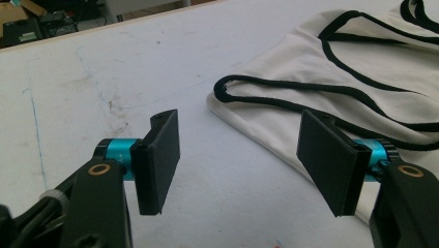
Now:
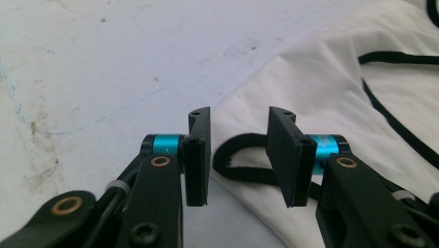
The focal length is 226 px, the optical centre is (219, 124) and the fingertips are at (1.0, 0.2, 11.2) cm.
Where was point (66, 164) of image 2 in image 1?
[133, 125]
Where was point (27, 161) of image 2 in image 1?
[106, 123]
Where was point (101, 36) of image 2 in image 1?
[157, 52]
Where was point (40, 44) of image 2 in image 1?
[114, 58]
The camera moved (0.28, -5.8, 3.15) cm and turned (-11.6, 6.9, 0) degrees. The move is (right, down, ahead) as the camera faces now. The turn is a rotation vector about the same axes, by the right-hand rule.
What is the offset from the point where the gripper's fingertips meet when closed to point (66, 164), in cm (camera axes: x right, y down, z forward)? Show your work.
Same point in image 1: (133, 125)
Lens distortion: small
Corrected for the turn = (133, 125) rotated by (11.6, -6.9, 0) degrees = (98, 77)
Shift in y = 77 − 164 = -87 px
Pixels from centre = 77 − 124 = -47 px
Depth = (focal length × move down − pixels from centre × move ahead) / shift = (226 × (-5.8) − (-47) × 3.15) / (-87) = (-1310.8 − (-148.05)) / (-87) = -1162.75 / (-87) = 13.4 cm
Right of the camera = (x − centre x) × depth / focal length = (66 − 219) × 13.4 / 226 = -9.1 cm
Down from the camera = (y − centre y) × depth / focal length = (164 − 124) × 13.4 / 226 = 2.4 cm
Offset = (right, down, depth) − fingertips = (-9.1, 2.4, 13.4) − (1.0, 0.2, 11.2) = (-10.1, 2.2, 2.2) cm
Would the fingertips close on that exact spot? no
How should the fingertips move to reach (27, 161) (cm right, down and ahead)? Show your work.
Same point in image 1: (106, 123)
Lens distortion: small
Corrected for the turn = (106, 123) rotated by (11.6, -6.9, 0) degrees = (66, 75)
Shift in y = 75 − 161 = -86 px
Pixels from centre = 75 − 124 = -49 px
Depth = (focal length × move down − pixels from centre × move ahead) / shift = (226 × (-5.8) − (-49) × 3.15) / (-86) = (-1310.8 − (-154.35)) / (-86) = -1156.45 / (-86) = 13.4 cm
Right of the camera ≈ -11.5 cm
Down from the camera ≈ 2.3 cm
Offset = (right, down, depth) − fingertips = (-11.5, 2.3, 13.4) − (1.0, 0.2, 11.2) = (-12.5, 2.1, 2.2) cm
Would the fingertips close on that exact spot? no
